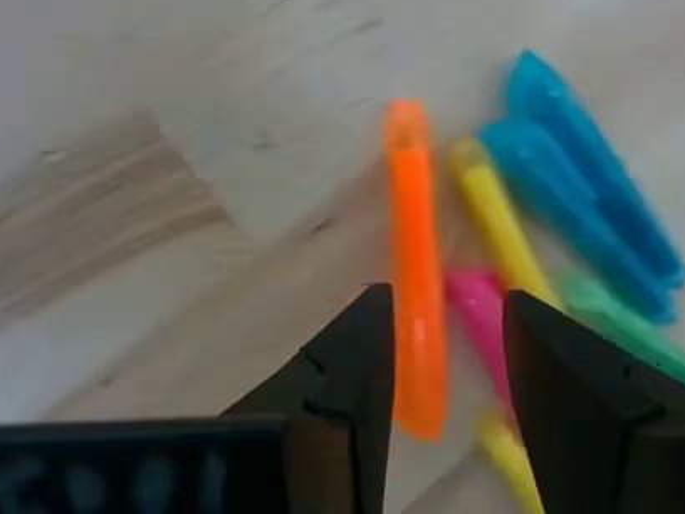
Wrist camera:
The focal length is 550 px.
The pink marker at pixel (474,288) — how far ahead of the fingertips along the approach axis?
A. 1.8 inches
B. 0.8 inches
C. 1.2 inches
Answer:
C
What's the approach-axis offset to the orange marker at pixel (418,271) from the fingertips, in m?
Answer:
0.027 meters
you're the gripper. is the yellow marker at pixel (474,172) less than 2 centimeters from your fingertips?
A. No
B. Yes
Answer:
A
